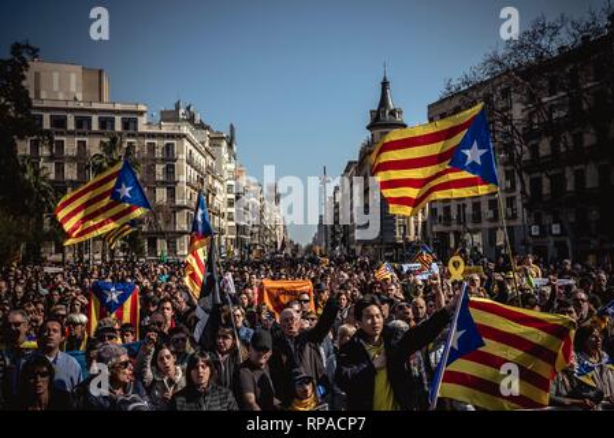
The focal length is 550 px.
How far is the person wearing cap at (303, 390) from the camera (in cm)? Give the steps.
Endpoints: (303, 370), (303, 410)
Physical size ≈ 33.2 cm
Apparent size = 410 − 370 = 40 px
Distance = focal length × physical size ÷ apparent size = 550 × 33.2 ÷ 40 = 456.5 cm
